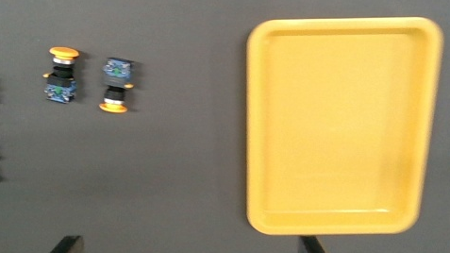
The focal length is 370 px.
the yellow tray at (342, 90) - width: 27.0 cm.
